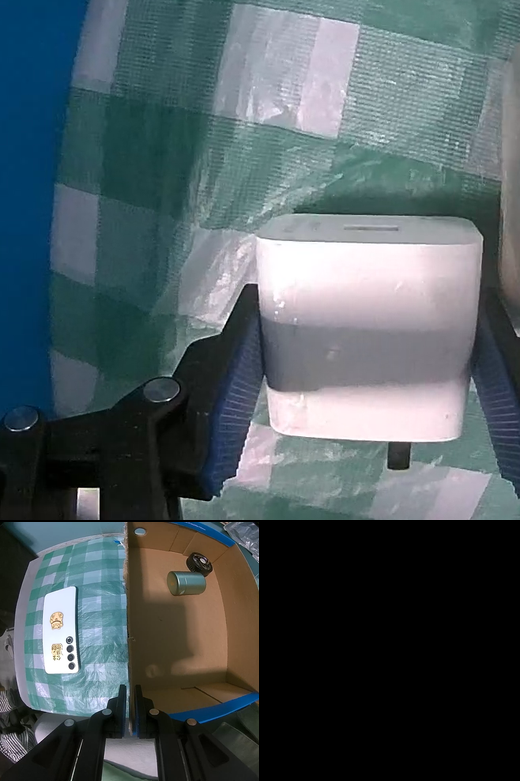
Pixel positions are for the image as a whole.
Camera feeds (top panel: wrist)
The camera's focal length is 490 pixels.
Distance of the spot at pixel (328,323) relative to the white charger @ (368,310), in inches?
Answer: I'd say 0.4 inches.
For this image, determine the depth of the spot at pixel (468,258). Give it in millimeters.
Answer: The camera is 98 millimeters from the spot at pixel (468,258).
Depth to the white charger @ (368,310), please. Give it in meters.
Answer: It's roughly 0.107 meters from the lens.
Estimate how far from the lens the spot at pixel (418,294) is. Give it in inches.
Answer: It's 4.1 inches away.
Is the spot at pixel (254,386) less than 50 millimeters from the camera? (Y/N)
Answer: N
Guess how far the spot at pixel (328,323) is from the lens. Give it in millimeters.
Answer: Roughly 111 millimeters.
